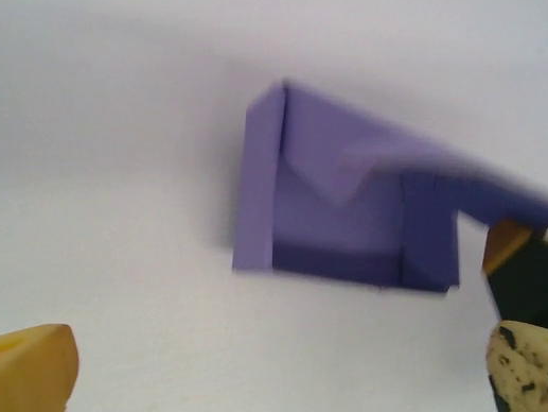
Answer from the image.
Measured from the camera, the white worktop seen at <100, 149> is 242 mm away.
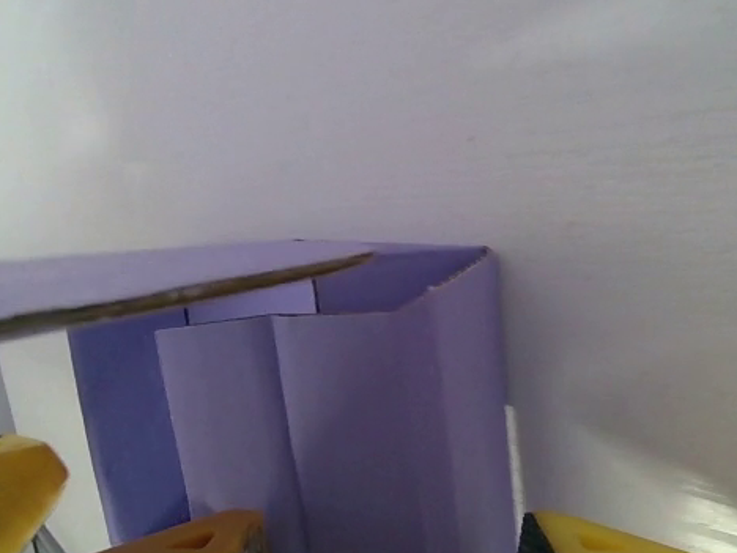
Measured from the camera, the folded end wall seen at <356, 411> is 81 mm away.
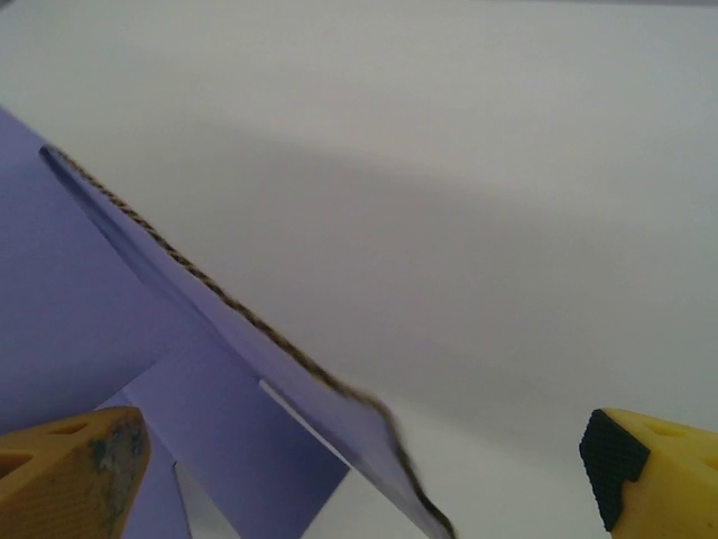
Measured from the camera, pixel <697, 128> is 302 mm away.
